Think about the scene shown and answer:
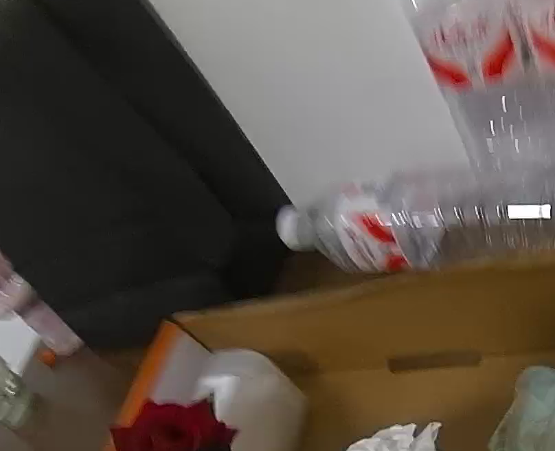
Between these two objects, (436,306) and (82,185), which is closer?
(436,306)

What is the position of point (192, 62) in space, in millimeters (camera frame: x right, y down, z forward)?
(-72, -134, 401)

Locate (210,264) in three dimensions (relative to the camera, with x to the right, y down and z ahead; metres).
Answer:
(-0.049, 0.027, 0.373)

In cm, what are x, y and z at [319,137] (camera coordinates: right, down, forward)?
(3.2, -7.2, 41.4)

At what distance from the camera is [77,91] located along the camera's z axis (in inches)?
12.14

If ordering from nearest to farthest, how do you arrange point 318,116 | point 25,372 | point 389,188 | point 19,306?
1. point 389,188
2. point 318,116
3. point 19,306
4. point 25,372

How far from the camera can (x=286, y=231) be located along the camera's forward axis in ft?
1.34

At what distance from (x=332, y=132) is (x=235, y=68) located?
0.09 meters

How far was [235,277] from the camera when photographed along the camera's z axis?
390 millimetres

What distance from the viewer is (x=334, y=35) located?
35.0 centimetres

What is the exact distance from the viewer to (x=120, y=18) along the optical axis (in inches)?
13.73

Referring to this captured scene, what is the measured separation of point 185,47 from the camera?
39.3cm

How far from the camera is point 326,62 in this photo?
0.37m

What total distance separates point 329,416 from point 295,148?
0.23m

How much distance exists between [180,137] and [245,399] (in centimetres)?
20.1

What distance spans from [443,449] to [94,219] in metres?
0.30

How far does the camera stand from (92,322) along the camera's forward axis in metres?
0.49

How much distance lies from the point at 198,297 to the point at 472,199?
0.22m

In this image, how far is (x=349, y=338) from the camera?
0.29 metres

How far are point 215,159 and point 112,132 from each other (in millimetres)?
98

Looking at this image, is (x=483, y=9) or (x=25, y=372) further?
(x=25, y=372)

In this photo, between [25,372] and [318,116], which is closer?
[318,116]

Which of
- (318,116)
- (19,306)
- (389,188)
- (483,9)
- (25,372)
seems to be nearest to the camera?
(483,9)
